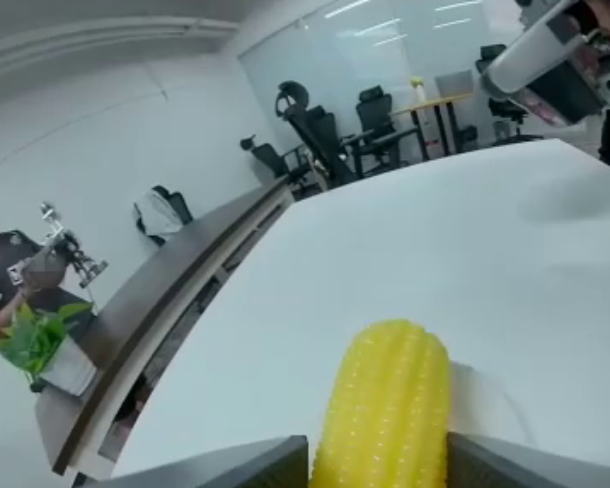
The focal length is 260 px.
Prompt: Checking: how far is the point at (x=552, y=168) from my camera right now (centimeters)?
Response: 27.4 centimeters.

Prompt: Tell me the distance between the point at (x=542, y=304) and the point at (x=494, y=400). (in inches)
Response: 3.3 inches.

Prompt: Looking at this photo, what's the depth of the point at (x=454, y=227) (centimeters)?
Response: 25.8 centimeters.

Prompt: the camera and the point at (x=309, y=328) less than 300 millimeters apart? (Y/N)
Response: Y.

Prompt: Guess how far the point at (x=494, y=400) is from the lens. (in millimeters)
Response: 96 millimeters.

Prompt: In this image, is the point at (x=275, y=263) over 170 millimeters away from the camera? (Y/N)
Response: Y.

